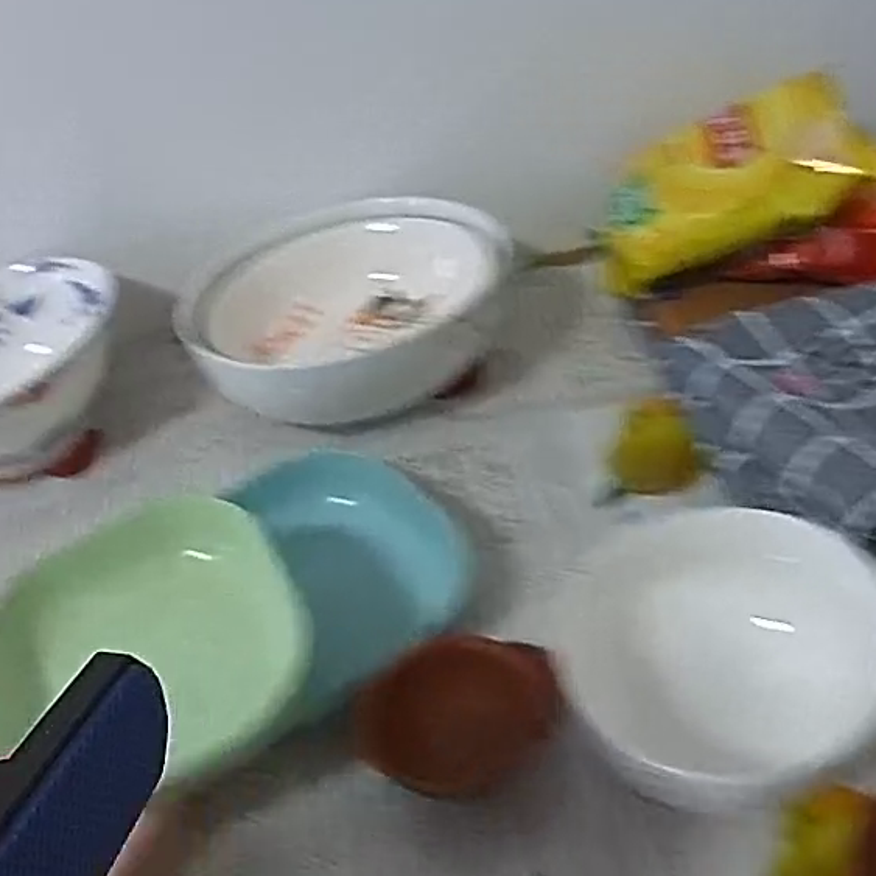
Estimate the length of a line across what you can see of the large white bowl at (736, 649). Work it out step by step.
Actual size ~ 11.9 cm
Opposite edges: (594, 733), (868, 557)
Size in the image = sqrt((868 - 594)**2 + (733 - 557)**2) = 326 px
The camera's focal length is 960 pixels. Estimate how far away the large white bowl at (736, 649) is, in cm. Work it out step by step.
Depth = focal length * actual size / size in the image = 960 * 11.9 / 326 = 35.0 cm
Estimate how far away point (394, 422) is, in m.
0.528
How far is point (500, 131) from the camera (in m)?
0.625
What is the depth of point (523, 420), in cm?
51.9
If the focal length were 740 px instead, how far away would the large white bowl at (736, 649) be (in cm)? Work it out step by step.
Depth = focal length * actual size / size in the image = 740 * 11.9 / 326 = 27.0 cm
